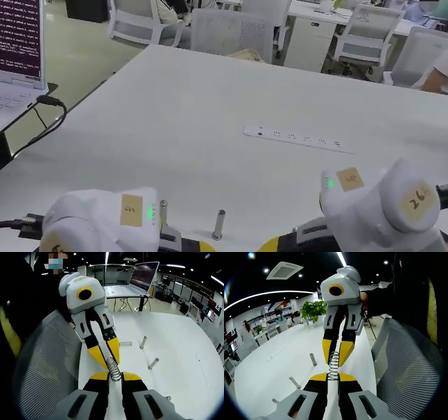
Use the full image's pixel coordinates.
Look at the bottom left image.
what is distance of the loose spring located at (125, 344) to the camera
approx. 313 mm
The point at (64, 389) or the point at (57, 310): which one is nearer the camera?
the point at (64, 389)
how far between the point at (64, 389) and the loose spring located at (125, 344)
approx. 279 mm
